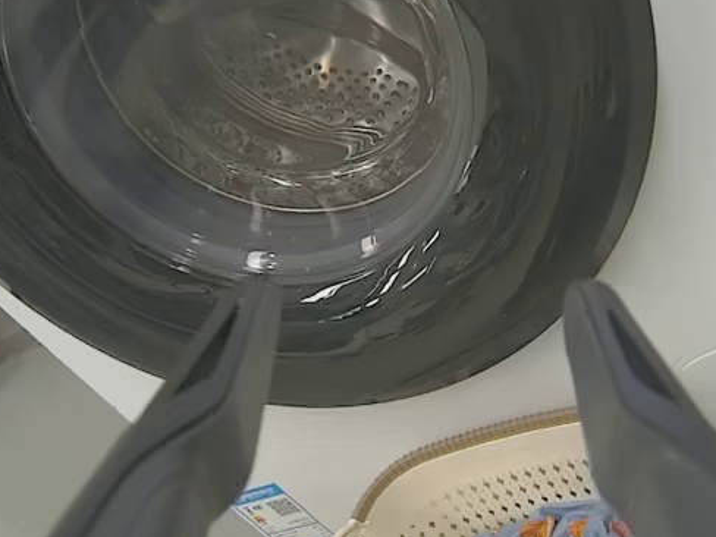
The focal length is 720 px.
Measured in 3D, the distance from point (x=166, y=2) to point (x=462, y=523) is 18.0 inches.
Measured in 3D, the distance from point (x=8, y=369) to point (x=455, y=31) is 64.1 inches.
Measured in 3D, the distance from point (x=85, y=187) to point (x=564, y=496) is 16.7 inches.
